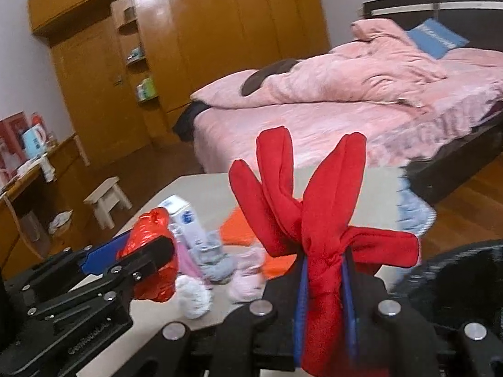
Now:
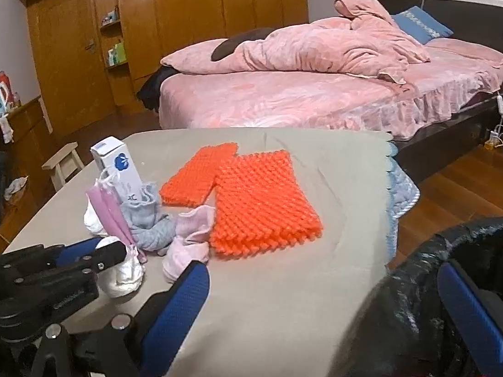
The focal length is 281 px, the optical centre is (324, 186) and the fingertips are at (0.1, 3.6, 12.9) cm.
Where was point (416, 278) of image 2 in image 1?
[408, 294]
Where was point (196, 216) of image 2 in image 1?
[251, 256]
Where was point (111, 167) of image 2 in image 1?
[179, 222]
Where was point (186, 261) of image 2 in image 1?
[247, 289]
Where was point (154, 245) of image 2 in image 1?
[219, 277]
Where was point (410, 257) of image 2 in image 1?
[405, 278]
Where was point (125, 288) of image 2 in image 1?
[200, 311]
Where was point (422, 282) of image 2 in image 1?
[414, 296]
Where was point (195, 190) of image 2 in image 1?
[246, 231]
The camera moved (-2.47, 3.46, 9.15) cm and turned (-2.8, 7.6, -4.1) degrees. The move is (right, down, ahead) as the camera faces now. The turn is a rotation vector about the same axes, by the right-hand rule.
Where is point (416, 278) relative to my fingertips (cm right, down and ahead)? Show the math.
Match in image 1: (408, 294)
Lens distortion: noticeable, but triangulation still works here
Corrected for the turn = (408, 294) rotated by (2.8, -7.6, 4.1) degrees = (361, 280)
Parallax in x = 361 - 416 = -55 px
Pixels from centre = 361 - 324 = 37 px
Depth = (focal length * move right - pixels from centre * move ahead) / parallax = (281 * (-2.47) - 37 * 9.15) / (-55) = (-694.07 - 338.55) / (-55) = -1032.62 / (-55) = 18.8 cm
Right of the camera: about 6.6 cm
Down from the camera: about 6.6 cm
Offset = (right, down, depth) - fingertips = (6.6, 6.6, 18.8) - (0.1, 3.6, 12.9) = (6.5, 3.0, 5.9) cm
Between the fingers? no
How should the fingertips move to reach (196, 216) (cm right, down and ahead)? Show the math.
Match in image 1: (251, 256)
Lens distortion: noticeable, but triangulation still works here
Corrected for the turn = (251, 256) rotated by (2.8, -7.6, 4.1) degrees = (206, 238)
Parallax in y = 238 - 216 = 22 px
Pixels from centre = 238 - 186 = 52 px
Depth = (focal length * move down - pixels from centre * move ahead) / parallax = (281 * 3.46 - 52 * 9.15) / 22 = (972.26 - 475.8) / 22 = 496.46 / 22 = 22.6 cm
Right of the camera: about -11.1 cm
Down from the camera: about 2.6 cm
Offset = (right, down, depth) - fingertips = (-11.1, 2.6, 22.6) - (0.1, 3.6, 12.9) = (-11.2, -1.0, 9.7) cm
Between the fingers? no
